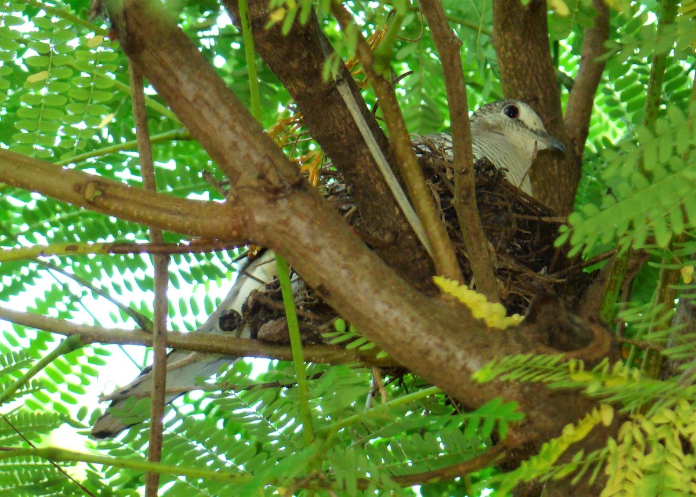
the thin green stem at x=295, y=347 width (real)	3 mm
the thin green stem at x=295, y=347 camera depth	379 mm
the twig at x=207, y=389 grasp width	2 mm
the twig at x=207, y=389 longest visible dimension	84 mm
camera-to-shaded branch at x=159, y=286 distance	396 mm
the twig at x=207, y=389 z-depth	431 mm
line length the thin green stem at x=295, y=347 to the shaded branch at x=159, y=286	53 mm
